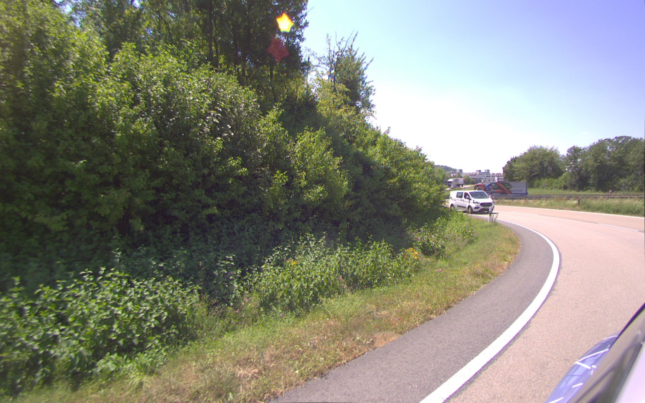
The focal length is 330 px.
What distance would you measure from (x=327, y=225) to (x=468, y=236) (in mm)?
6663

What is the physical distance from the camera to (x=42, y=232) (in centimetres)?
523

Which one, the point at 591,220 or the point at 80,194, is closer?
the point at 80,194

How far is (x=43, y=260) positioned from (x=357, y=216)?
23.2 feet

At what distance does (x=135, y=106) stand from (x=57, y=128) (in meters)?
1.12

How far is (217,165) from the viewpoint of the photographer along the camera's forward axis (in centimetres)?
650

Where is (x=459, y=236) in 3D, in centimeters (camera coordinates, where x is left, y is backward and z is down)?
(-523, -1235, 138)

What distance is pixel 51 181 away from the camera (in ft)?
19.1

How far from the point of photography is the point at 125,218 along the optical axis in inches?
251

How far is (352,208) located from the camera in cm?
1021

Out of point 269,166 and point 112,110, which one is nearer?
point 112,110

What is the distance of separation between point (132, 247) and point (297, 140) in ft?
15.2

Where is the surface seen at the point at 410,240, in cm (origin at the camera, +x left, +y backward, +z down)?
(-279, -1004, 124)

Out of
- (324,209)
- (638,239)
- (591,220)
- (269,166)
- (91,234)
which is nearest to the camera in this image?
(91,234)

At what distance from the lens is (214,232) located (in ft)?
21.1

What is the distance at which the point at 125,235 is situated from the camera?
5648 mm

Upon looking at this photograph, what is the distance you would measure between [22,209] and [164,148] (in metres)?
2.08

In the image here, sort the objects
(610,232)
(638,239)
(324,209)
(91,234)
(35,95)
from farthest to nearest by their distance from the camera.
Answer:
(610,232) → (638,239) → (324,209) → (91,234) → (35,95)

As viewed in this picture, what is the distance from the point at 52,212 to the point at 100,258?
1.08 meters

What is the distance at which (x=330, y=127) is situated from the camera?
1363cm

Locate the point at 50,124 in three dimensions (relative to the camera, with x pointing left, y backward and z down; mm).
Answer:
(4068, -5069, -1069)

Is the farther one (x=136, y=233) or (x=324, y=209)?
(x=324, y=209)

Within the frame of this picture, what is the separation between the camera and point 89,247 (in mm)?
5501
